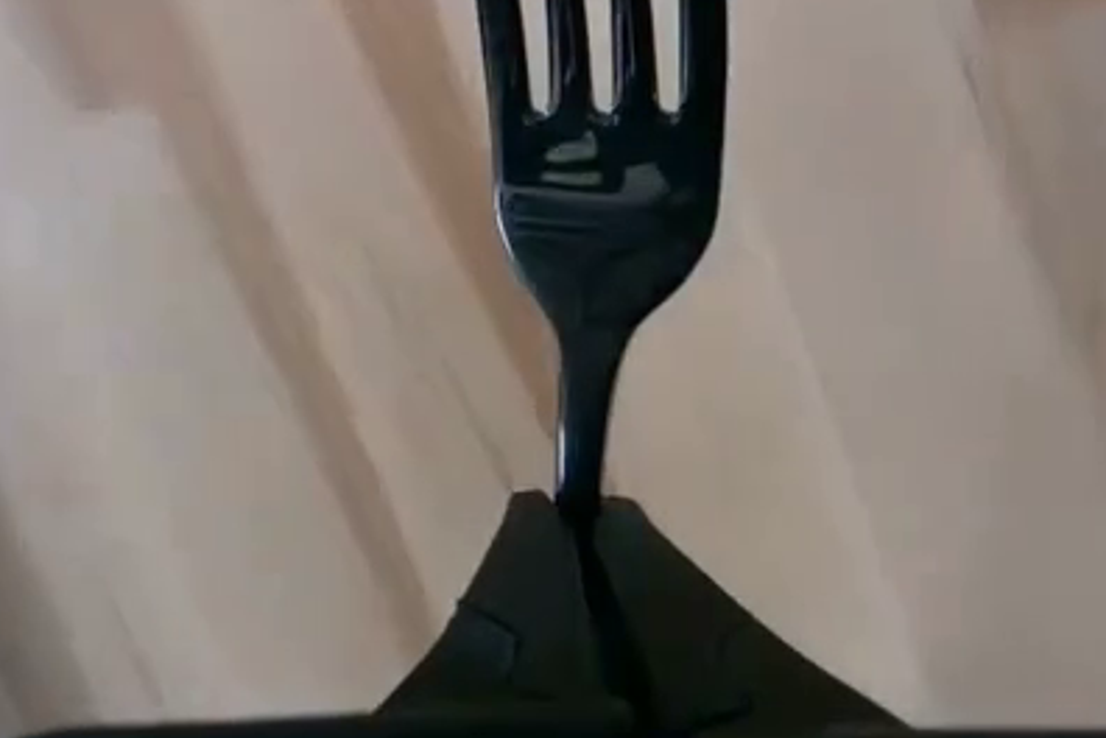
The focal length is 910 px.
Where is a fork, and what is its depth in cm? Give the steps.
Position in the image: (604, 171)
Endpoints: (496, 207), (716, 192)
Apparent span = sqrt((716 - 496)^2 + (207 - 192)^2) = 221 px
True span: about 2.5 cm
Distance = focal length * true span / apparent span = 910 * 2.5 / 221 = 10.3 cm
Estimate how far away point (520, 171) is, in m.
0.105
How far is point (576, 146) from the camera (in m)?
0.104
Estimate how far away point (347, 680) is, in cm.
18.3
